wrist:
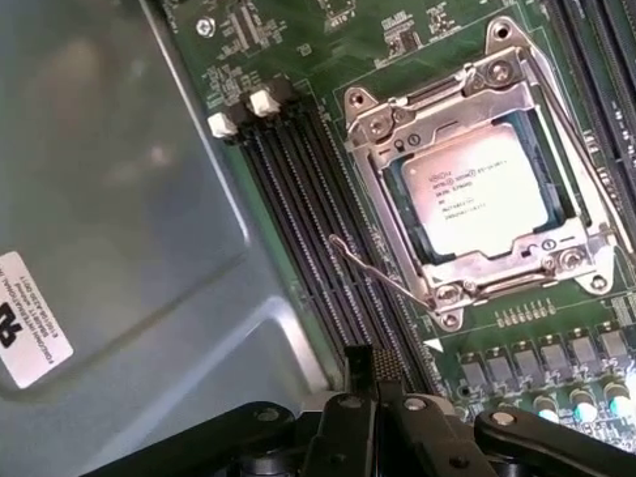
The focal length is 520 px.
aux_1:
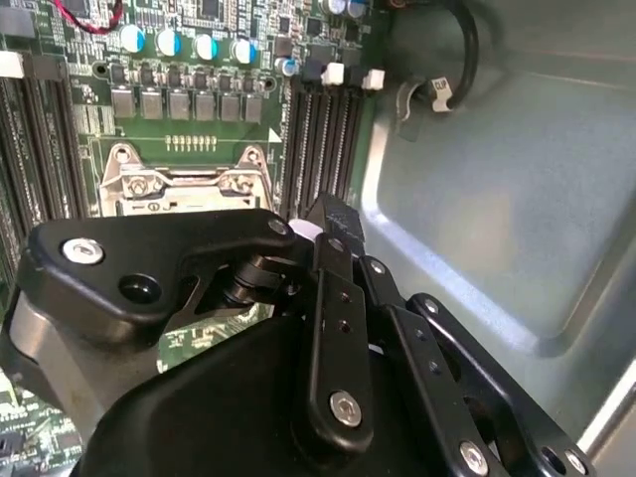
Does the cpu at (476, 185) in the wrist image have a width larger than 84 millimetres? Nope.
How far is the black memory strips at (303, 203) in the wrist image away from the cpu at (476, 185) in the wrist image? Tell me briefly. roughly 68 millimetres
